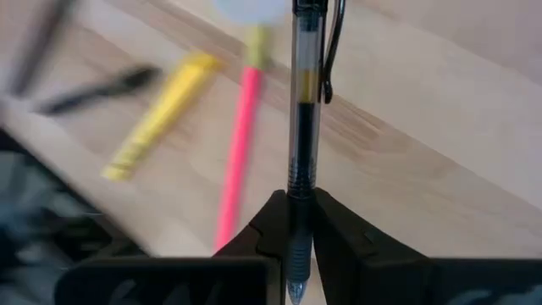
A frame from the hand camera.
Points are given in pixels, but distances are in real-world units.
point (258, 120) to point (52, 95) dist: 7.5 inches.
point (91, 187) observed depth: 9.1 inches.
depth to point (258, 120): 6.5 inches.
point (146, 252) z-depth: 8.7 inches.
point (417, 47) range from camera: 5.1 inches.
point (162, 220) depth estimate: 8.2 inches.
